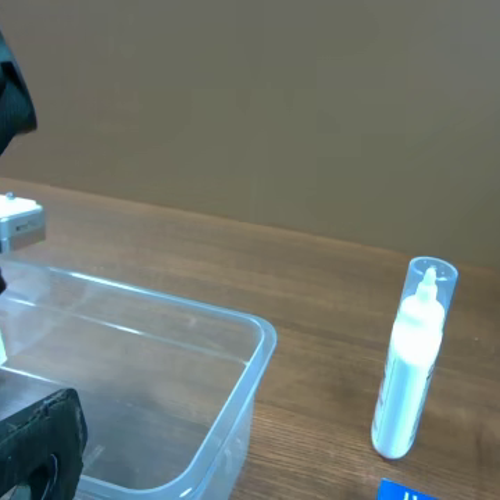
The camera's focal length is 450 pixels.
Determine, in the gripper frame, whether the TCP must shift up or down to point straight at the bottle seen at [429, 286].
down
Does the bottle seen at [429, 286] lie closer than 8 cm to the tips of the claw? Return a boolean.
false
